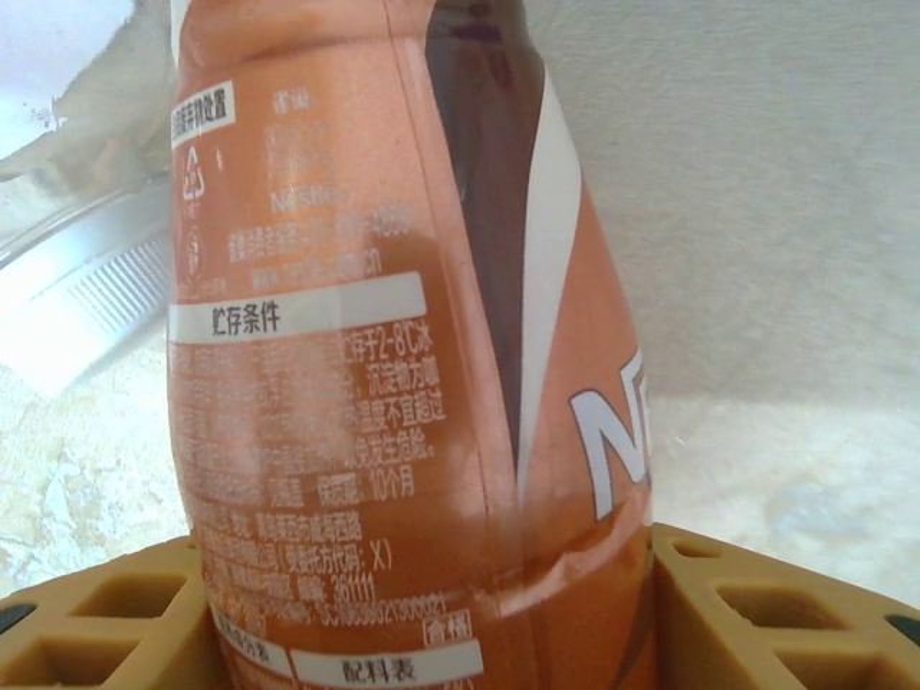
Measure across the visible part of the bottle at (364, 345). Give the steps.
True size ~ 5.5 cm
Edge pixels: (170, 345), (636, 345)
Apparent size = 636 - 170 = 466 px
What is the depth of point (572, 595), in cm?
6.0
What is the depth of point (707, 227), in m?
0.105
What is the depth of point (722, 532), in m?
0.128
